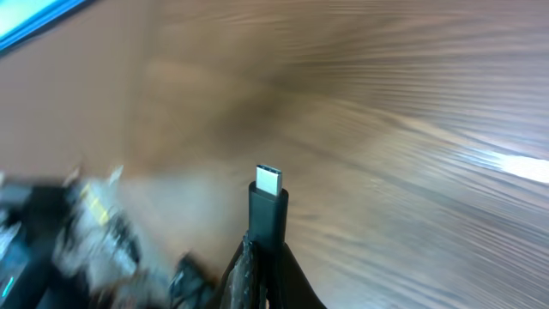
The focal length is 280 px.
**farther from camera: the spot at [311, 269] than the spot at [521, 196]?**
yes

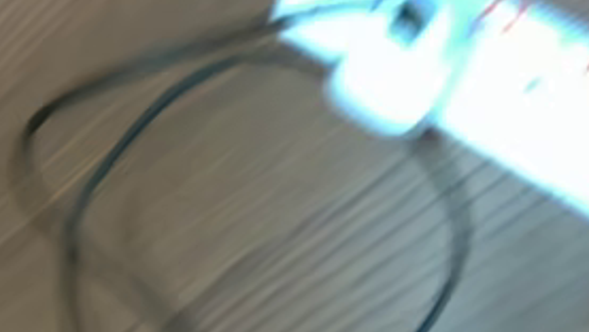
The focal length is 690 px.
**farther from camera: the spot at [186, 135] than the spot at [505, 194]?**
yes

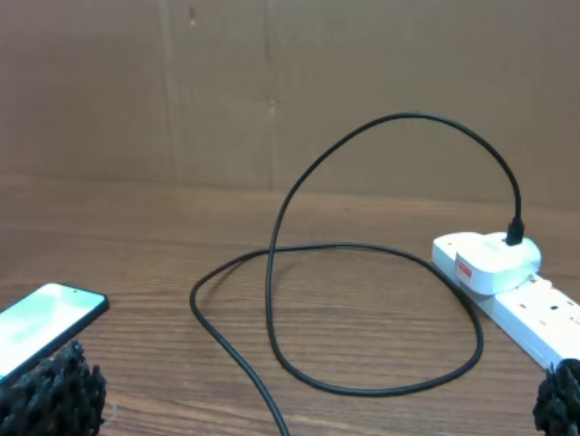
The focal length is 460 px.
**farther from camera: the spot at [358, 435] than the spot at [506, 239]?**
no

